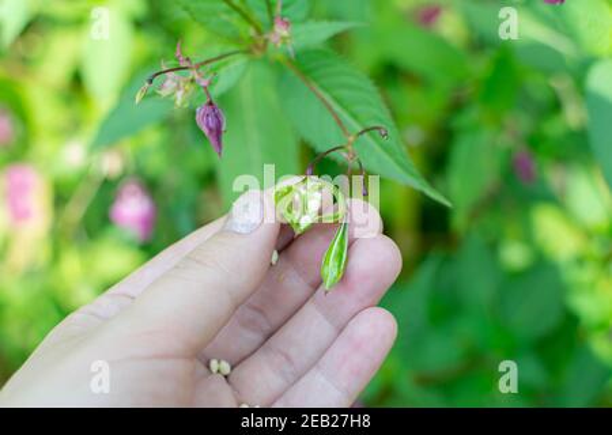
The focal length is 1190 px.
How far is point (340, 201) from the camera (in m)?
0.430
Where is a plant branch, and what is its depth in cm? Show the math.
Pixel: (195, 65)
Endpoints: (147, 79), (246, 50)
Size in the image = √((246 - 147)² + (79 - 50)²) = 103 px
Actual size ≈ 3.7 cm
Distance from the camera = focal length · actual size / size in the image = 1190 · 3.7 / 103 = 42.7 cm
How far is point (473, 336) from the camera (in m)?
0.607
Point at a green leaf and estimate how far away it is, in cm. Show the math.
Pixel: (352, 114)
Endpoints: (287, 68), (446, 204)
Size in the image = √((446 - 287)² + (204 - 68)²) = 209 px
Actual size ≈ 8.0 cm
Distance from the camera = focal length · actual size / size in the image = 1190 · 8.0 / 209 = 45.6 cm
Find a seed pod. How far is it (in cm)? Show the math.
Pixel: (335, 257)
Endpoints: (327, 290), (346, 220)
Size in the image = √((346 - 327)² + (290 - 220)²) = 73 px
Actual size ≈ 2.6 cm
Distance from the camera = focal length · actual size / size in the image = 1190 · 2.6 / 73 = 42.4 cm
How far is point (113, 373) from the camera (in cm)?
39.3
